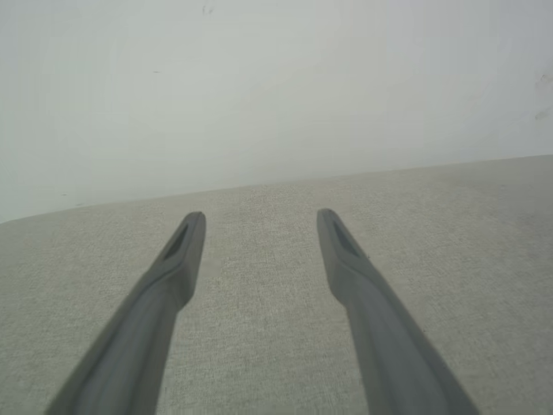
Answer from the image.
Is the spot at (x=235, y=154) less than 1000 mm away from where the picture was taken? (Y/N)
Y
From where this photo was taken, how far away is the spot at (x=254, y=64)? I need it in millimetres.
I'd say 528 mm.
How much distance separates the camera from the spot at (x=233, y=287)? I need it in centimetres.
Roughly 25.5 cm.
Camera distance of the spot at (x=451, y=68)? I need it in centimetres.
Estimated at 56.9 cm.
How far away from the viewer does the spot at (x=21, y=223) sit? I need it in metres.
Maybe 0.407 m.
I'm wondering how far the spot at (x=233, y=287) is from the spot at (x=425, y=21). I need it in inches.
About 23.5 in apart.
